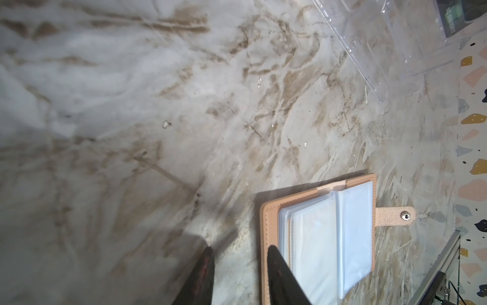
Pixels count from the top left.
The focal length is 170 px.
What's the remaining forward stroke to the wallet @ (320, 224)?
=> 3.5 centimetres forward.
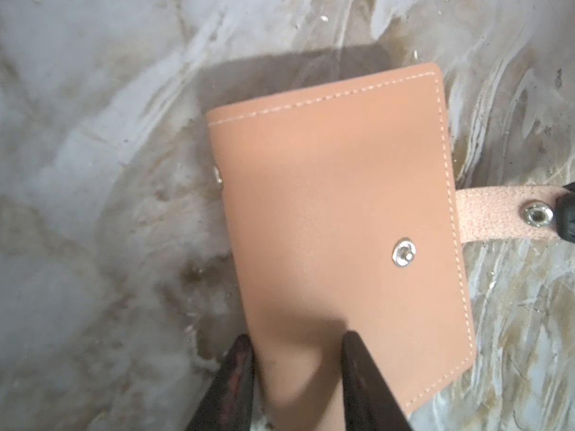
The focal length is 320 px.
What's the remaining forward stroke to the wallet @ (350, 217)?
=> 1.1 centimetres forward.
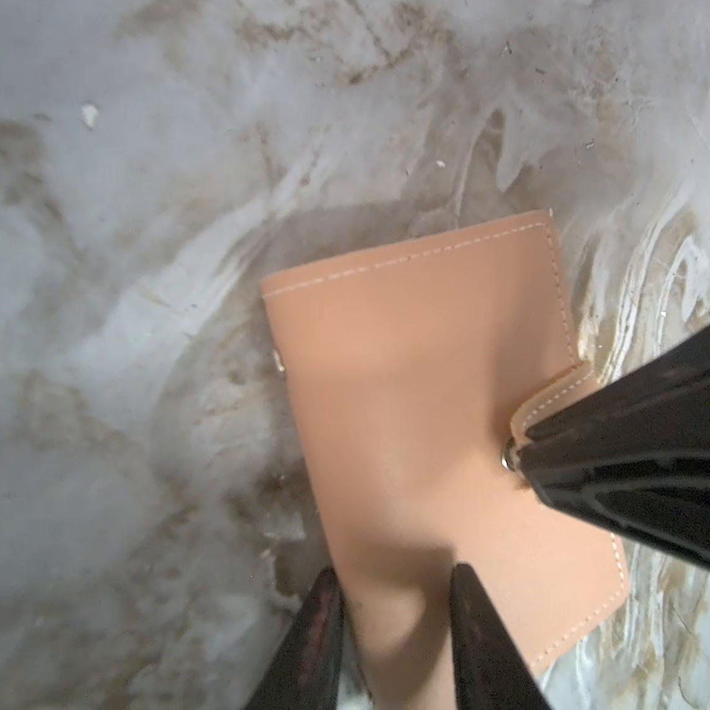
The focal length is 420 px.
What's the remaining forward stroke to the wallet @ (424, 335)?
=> 1.3 centimetres forward.
